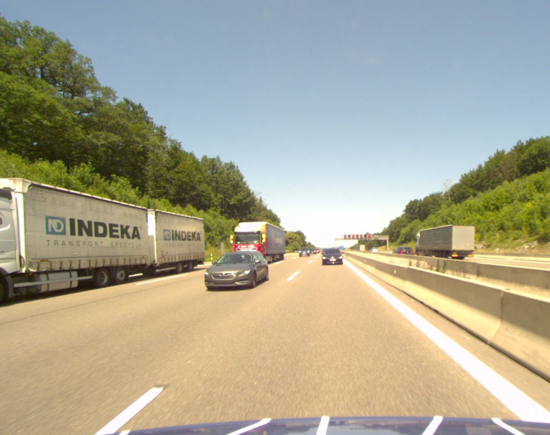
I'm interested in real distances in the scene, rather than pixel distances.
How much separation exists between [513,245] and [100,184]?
6154 cm

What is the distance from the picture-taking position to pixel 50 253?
13.3 metres

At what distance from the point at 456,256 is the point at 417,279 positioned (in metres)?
30.2

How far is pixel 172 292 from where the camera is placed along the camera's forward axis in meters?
13.8

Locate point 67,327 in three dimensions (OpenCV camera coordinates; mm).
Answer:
(-4644, 2572, 8299)

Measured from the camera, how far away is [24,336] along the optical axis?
759 centimetres

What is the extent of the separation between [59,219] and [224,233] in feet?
197

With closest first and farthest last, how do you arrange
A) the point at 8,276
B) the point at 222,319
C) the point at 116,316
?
the point at 222,319 < the point at 116,316 < the point at 8,276

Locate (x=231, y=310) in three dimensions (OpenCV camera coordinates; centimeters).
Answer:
(-109, 254, 912)

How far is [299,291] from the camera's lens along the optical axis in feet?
40.2

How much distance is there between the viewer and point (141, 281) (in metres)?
19.2

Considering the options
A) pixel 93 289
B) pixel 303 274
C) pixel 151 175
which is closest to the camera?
pixel 93 289

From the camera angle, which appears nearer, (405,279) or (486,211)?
(405,279)

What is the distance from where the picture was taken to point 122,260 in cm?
1729

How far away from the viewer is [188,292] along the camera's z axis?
13540 mm

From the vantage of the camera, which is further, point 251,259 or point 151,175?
point 151,175

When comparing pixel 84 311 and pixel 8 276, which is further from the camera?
pixel 8 276

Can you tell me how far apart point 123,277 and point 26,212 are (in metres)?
5.82

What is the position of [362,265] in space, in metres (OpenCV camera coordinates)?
(6.53, 3.54, 23.53)

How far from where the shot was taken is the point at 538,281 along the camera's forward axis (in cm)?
680

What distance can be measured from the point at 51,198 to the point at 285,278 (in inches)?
397

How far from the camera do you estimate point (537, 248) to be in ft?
139

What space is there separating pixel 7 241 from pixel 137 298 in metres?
4.05
